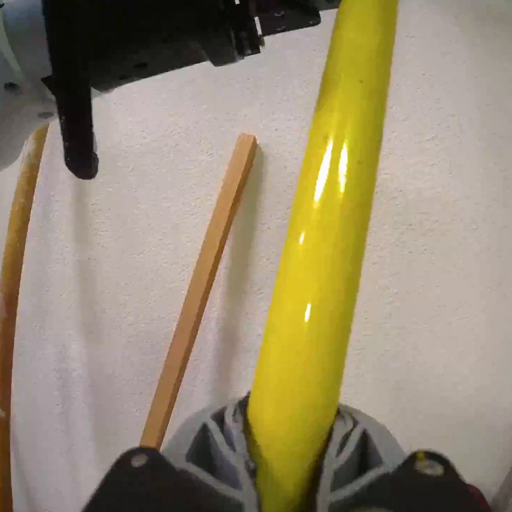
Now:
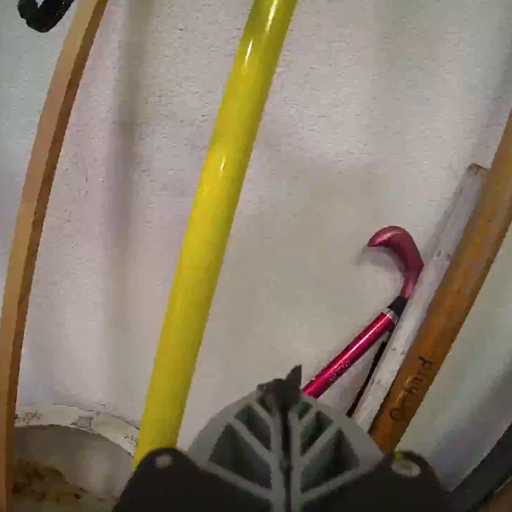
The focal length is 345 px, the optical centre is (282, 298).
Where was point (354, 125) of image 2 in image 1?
[425, 398]
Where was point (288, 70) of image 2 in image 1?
[365, 352]
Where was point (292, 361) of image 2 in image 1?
out of view
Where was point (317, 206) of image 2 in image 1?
hidden
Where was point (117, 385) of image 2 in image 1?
out of view
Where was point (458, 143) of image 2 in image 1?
out of view
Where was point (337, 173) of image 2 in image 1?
[411, 437]
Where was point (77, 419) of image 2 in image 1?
out of view
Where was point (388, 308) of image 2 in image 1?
out of view
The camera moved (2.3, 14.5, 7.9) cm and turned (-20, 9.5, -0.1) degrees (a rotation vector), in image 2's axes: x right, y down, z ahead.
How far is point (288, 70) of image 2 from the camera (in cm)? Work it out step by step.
Same point in image 1: (365, 352)
Lens distortion: too large to triangulate
Estimated depth ≈ 32.0 cm
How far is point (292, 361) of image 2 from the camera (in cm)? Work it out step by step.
Same point in image 1: out of view, so can't triangulate
Estimated depth ≈ 43.5 cm
